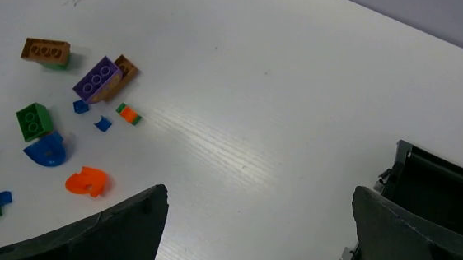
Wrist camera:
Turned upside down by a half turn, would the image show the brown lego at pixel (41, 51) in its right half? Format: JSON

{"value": "yes"}

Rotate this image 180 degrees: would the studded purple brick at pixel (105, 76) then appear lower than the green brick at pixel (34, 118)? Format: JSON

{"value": "yes"}

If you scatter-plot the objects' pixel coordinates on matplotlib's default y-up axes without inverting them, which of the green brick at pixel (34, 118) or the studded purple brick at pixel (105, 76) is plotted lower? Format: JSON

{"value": "the studded purple brick"}

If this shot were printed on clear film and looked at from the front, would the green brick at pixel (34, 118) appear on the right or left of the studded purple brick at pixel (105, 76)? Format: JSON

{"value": "left"}

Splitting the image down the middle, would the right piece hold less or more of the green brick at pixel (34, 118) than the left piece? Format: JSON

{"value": "less"}

